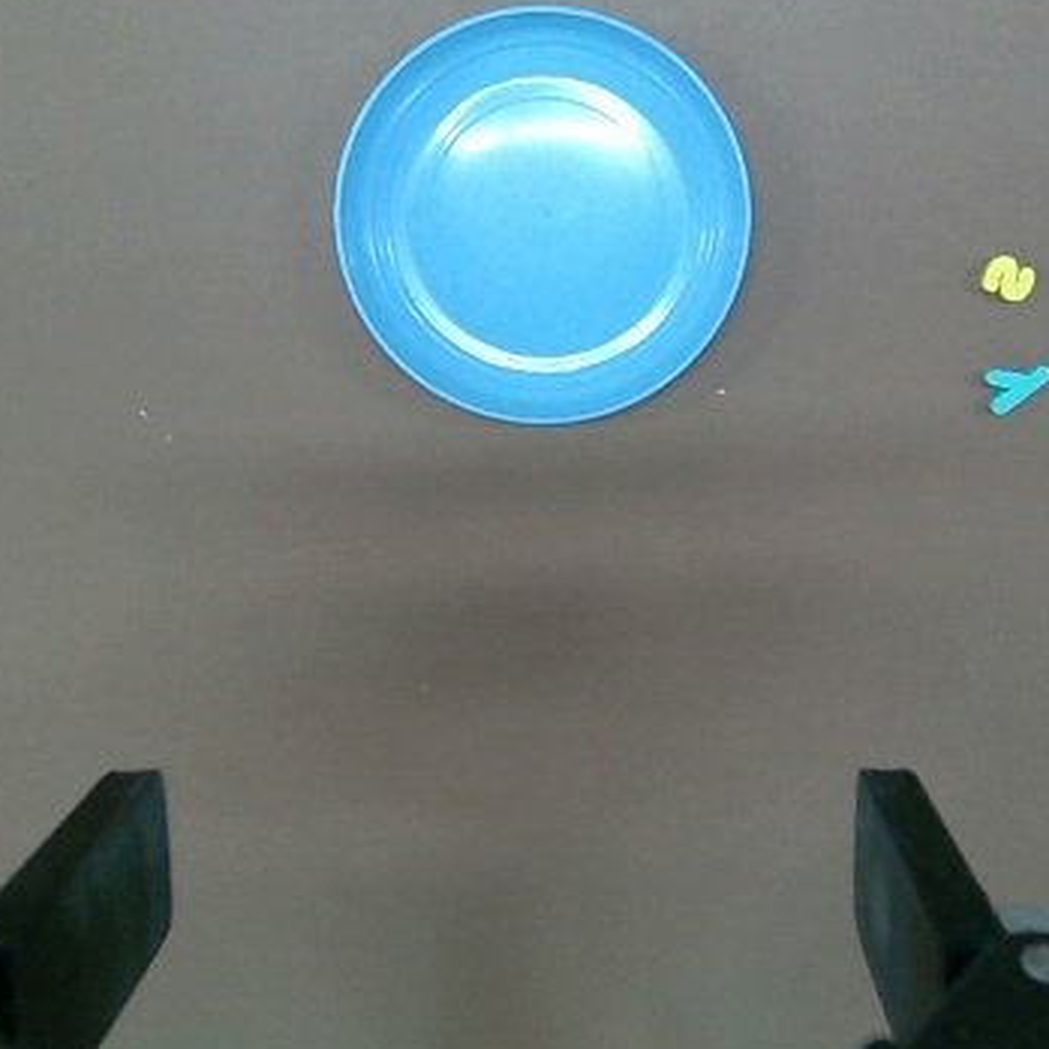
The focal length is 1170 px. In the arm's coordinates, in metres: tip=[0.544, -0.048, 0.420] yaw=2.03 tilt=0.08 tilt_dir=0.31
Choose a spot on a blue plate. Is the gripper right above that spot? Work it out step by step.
Blue plate: at (542, 208)
Going straight down, the gripper lands at: (578, 344)
Error right in the image ≈ -0.016 m
Error up in the image ≈ 0.067 m
Image right, in the arm's axes = (cos(yaw), sin(yaw)) = (cos(2.03), sin(2.03)) = (-0.443, 0.896)
Image up, in the arm's axes = (-sin(yaw), cos(yaw)) = (-0.896, -0.443)
Move = error right × image right + error up × image up = -0.016 × (-0.443, 0.896) + 0.067 × (-0.896, -0.443) = (-0.053, -0.044) m
Goal = tip + move = (0.544, -0.048) + (-0.053, -0.044) = (0.491, -0.092) m
Distance to move = √((-0.053)² + (-0.044)²) = 0.069 m
Lined up (within 0.02 m)? 0.069 ≥ 0.02, so no
